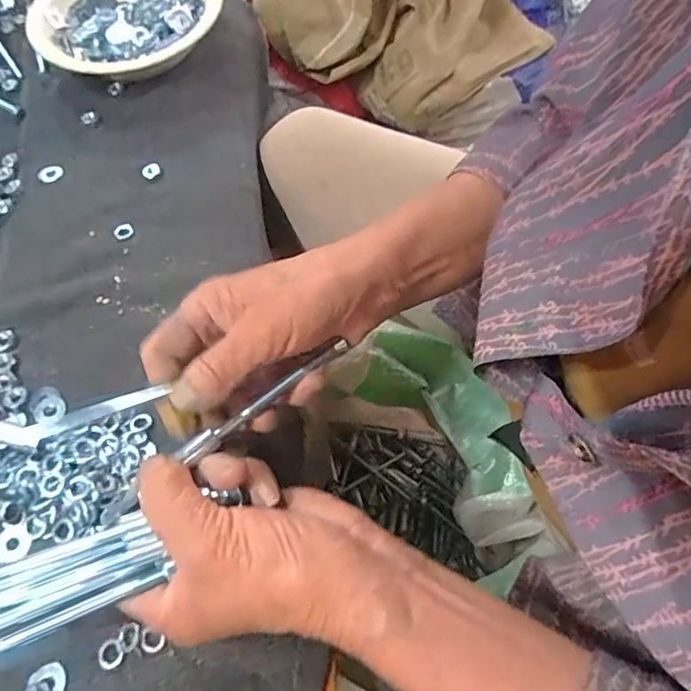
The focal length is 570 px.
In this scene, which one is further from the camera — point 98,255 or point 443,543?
point 443,543

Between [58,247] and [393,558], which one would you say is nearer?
[393,558]

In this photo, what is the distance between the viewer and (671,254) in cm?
20.0

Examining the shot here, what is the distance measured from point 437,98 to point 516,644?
0.65 m

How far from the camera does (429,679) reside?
0.728 ft

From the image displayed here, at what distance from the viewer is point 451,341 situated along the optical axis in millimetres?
466

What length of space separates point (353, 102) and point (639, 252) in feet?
2.05

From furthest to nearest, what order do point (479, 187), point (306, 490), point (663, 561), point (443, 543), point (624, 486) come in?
point (443, 543) → point (479, 187) → point (306, 490) → point (624, 486) → point (663, 561)

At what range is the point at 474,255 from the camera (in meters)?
0.34

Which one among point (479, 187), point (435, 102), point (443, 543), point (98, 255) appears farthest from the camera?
point (435, 102)

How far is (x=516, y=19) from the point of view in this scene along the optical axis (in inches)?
31.93

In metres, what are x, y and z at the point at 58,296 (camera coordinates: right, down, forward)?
(-0.202, -0.035, 0.403)

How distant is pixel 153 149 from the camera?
476mm

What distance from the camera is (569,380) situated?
28.3 centimetres

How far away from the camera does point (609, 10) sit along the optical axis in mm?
321

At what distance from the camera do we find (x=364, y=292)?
0.29 m

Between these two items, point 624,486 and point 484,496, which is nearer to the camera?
point 624,486

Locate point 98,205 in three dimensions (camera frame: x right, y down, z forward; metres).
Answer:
(-0.195, -0.111, 0.449)

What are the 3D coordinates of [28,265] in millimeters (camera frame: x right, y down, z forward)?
(-232, -59, 420)

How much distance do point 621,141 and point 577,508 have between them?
16.1cm

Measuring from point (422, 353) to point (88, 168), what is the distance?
0.32 meters

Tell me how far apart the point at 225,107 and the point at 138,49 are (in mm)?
100

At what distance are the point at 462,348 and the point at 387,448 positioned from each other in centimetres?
25.5
